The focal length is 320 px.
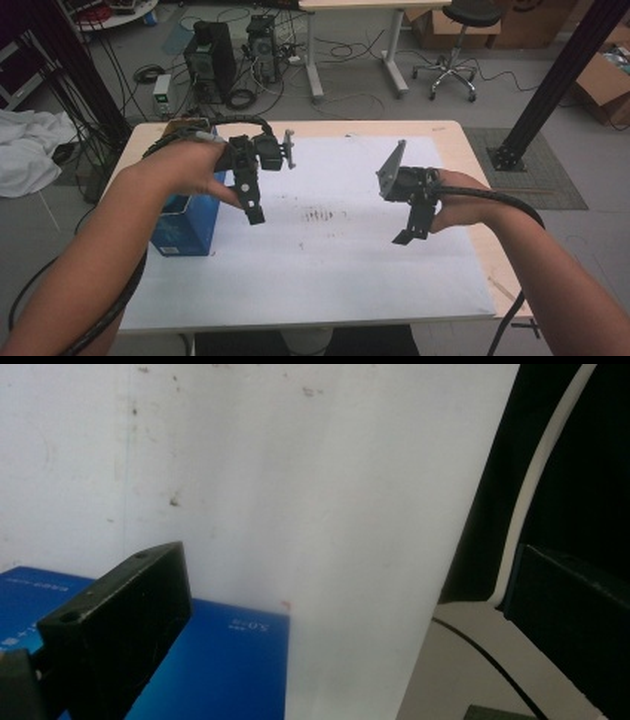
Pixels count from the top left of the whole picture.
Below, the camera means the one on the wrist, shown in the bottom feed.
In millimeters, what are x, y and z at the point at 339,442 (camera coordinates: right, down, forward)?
(20, -84, 268)

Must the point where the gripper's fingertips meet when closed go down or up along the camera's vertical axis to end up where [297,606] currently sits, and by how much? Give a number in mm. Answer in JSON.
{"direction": "down", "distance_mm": 54}

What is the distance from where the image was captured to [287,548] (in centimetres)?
29.3

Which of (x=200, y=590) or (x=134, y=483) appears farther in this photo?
(x=200, y=590)

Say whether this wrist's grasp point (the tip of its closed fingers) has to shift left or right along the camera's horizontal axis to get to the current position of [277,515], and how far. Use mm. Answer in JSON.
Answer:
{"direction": "left", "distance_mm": 43}

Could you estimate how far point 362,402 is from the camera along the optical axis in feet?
0.852

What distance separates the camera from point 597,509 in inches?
12.57

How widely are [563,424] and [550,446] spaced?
0.023 meters

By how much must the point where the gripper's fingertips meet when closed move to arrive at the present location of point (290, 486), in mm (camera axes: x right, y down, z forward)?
(-31, -55, 163)

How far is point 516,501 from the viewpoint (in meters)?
0.371

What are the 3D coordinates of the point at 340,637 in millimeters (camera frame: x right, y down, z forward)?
(26, 96, 324)

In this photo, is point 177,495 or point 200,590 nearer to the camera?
point 177,495

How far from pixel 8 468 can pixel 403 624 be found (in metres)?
0.372

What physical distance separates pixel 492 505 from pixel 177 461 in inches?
13.51

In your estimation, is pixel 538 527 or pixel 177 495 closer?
pixel 177 495

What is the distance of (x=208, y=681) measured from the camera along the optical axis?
207 mm

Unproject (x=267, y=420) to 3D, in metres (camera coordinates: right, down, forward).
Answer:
(-0.039, -0.098, 0.260)

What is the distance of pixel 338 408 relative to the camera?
0.854 ft

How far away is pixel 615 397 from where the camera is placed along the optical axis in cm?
28.8

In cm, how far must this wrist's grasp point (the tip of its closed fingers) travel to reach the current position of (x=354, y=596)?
20.5

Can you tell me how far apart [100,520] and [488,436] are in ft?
1.117

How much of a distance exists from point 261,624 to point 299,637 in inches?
2.07

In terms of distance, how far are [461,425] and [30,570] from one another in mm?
391

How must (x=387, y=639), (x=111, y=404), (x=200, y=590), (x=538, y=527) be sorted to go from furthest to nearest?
(x=538, y=527) > (x=387, y=639) > (x=200, y=590) > (x=111, y=404)

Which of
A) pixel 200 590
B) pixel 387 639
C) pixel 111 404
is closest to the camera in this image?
pixel 111 404

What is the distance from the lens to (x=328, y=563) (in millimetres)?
300

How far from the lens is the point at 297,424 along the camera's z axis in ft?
0.859
